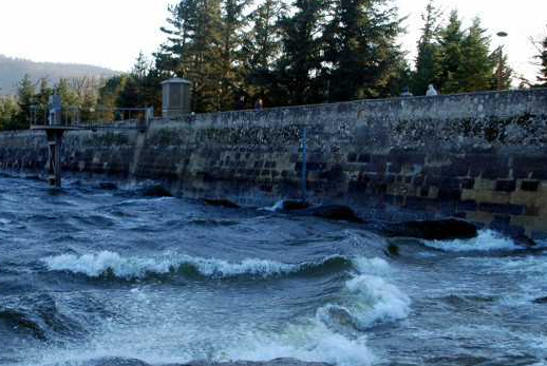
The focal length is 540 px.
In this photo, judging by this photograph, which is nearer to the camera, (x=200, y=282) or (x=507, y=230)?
(x=200, y=282)

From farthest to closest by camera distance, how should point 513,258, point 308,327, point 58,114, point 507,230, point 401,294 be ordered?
point 58,114
point 507,230
point 513,258
point 401,294
point 308,327

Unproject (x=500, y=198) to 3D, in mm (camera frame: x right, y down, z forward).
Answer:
(4460, 317, 11013)

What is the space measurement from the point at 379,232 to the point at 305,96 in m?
15.8

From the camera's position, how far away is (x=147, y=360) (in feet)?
15.2

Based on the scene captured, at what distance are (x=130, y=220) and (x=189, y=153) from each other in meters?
6.55

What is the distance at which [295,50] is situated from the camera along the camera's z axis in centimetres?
2640

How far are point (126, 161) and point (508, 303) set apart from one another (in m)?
18.6

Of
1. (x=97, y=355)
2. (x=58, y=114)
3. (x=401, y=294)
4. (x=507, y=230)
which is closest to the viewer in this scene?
(x=97, y=355)

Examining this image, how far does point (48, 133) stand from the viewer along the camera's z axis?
22172 millimetres

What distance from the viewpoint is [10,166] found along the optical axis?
3286 cm

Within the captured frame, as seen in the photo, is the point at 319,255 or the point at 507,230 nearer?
the point at 319,255

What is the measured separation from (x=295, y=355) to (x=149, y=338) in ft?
4.92

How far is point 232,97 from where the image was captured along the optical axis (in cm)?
3372

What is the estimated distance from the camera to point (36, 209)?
14.7 metres

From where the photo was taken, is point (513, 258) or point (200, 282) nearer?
point (200, 282)

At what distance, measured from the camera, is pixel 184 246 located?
991cm

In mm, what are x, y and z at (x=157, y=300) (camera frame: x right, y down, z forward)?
(-1449, 1466, 6670)

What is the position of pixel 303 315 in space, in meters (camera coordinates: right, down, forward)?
(0.33, 1.47, 5.97)

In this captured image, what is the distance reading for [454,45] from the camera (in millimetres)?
26396

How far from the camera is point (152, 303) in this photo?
6526mm

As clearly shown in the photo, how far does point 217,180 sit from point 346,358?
13.3 m

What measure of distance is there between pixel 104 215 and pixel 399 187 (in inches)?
291
